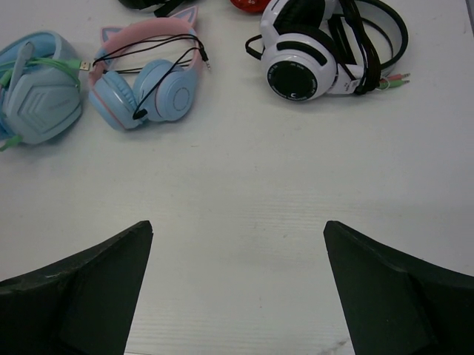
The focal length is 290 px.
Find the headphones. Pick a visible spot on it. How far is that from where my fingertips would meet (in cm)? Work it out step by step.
Where the fingertips would meet: at (236, 225), depth ≈ 14.9 cm
Headphones: at (308, 64), depth ≈ 33.9 cm
Ahead = object depth − fingertip depth = 33.9 − 14.9 = 19.0 cm
Right of the fingertips ≈ 8.1 cm
Down from the fingertips ≈ -15.8 cm
Total distance = √(ahead² + right² + down²) = √(19.0² + 8.1² + (-15.8)²) = 26.0 cm
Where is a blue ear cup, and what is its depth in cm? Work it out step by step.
Pixel: (111, 96)
Edges: (100, 78), (132, 127)
Span in the image = √((132 − 100)² + (127 − 78)²) = 59 px
Physical span ≈ 7.5 cm
Depth = focal length × physical span / span in the image = 290 × 7.5 / 59 = 36.9 cm
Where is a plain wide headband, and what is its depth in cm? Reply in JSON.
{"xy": [158, 26], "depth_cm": 47.6}
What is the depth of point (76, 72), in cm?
43.4
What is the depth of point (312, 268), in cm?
34.7
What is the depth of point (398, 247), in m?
0.340
